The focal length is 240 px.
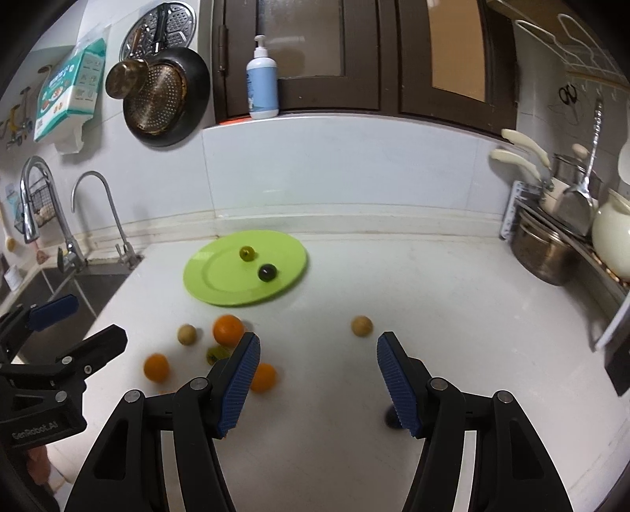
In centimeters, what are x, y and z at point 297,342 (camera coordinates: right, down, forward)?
(-2.6, 8.7, 28.9)

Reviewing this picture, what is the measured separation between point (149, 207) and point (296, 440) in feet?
1.925

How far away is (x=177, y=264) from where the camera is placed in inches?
17.17

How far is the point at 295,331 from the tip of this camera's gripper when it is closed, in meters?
0.180

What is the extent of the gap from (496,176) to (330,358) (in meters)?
0.547

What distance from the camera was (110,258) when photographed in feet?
1.582

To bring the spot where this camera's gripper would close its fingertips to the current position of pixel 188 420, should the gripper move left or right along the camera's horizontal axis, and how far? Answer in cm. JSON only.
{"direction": "left", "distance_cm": 3.9}

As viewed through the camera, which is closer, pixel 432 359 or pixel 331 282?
pixel 432 359

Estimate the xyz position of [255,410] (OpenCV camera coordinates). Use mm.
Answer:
(-65, 143, 214)

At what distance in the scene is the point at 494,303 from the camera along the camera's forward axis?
1.070 feet

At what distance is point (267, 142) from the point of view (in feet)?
1.355

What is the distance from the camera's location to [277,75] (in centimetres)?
35.2

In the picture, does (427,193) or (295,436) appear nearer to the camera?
(295,436)

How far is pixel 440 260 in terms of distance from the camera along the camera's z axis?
1.409 feet

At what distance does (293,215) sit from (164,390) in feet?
1.312

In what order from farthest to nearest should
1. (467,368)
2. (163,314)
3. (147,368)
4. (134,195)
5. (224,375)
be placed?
(134,195) → (163,314) → (467,368) → (147,368) → (224,375)

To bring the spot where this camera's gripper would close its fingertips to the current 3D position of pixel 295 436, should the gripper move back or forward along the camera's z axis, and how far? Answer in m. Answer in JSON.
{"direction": "forward", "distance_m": 0.063}

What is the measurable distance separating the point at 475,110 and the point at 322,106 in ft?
1.214

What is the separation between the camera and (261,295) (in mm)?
333

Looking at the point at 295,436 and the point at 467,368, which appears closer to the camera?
the point at 295,436

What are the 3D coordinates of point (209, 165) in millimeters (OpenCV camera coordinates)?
(-227, -219, 434)

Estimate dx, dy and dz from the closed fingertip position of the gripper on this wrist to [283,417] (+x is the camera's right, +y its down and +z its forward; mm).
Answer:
(-36, 109, 80)

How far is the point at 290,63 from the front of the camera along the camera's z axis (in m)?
0.375

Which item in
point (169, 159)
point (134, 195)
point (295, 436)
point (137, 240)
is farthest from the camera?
point (137, 240)

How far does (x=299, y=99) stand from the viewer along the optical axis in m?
0.415

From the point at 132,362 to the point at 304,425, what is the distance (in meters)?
0.246

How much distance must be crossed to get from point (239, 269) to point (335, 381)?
257 mm
